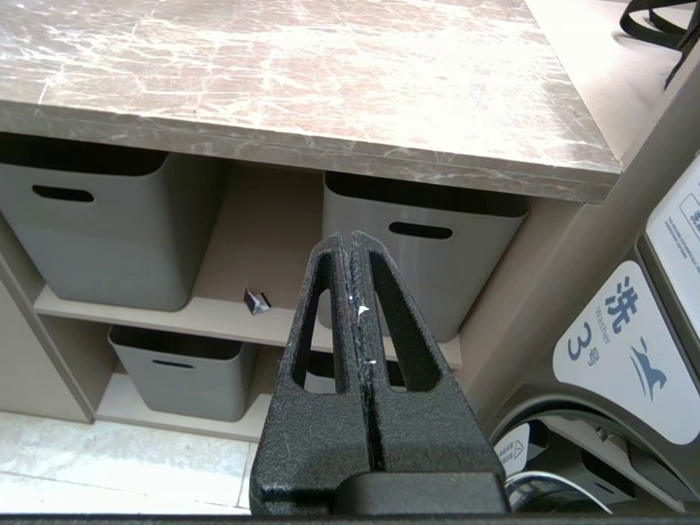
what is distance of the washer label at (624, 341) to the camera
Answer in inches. around 15.7 inches
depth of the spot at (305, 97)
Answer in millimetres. around 469 millimetres
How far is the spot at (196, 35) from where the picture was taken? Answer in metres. around 0.541 metres
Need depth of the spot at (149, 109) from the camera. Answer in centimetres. around 42.4 centimetres
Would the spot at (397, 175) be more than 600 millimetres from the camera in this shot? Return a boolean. false
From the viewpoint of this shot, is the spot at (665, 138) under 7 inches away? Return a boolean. false
